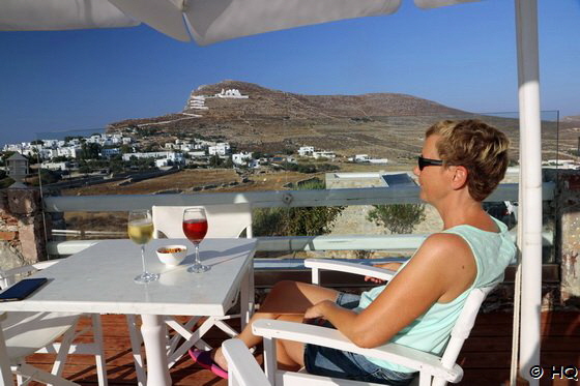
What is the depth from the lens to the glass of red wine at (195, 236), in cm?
155.8
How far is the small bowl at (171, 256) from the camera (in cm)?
165.7
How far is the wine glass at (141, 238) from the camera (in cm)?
151.1
